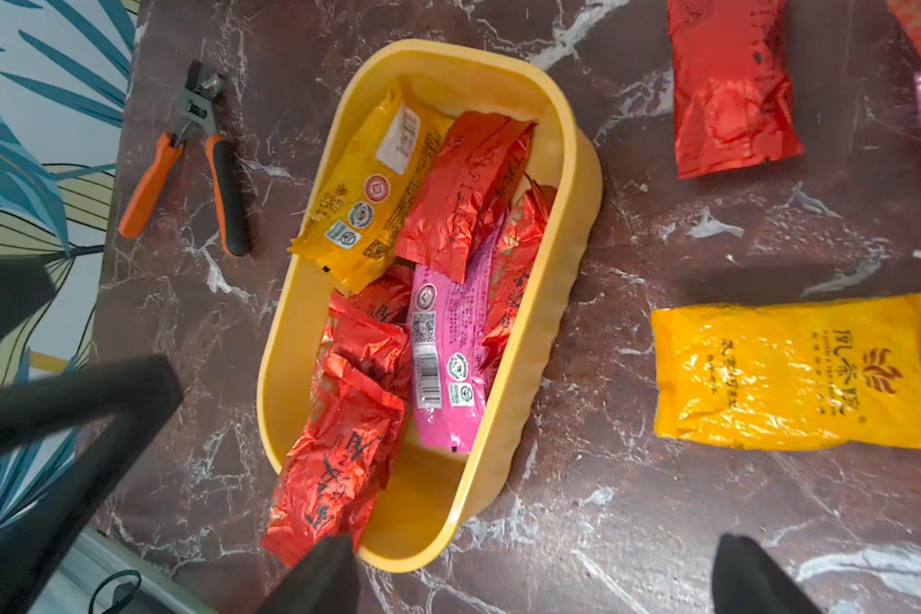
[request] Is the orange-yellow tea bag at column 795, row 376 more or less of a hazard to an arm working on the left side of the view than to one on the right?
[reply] less
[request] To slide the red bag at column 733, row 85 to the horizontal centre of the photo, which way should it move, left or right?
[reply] left
